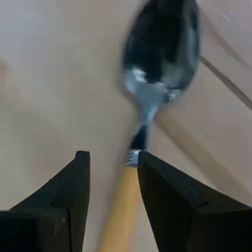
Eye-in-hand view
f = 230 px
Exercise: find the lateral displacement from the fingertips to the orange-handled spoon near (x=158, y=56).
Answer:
Right 2.3 cm
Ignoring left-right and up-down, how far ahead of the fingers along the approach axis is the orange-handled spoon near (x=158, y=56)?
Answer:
3.5 cm
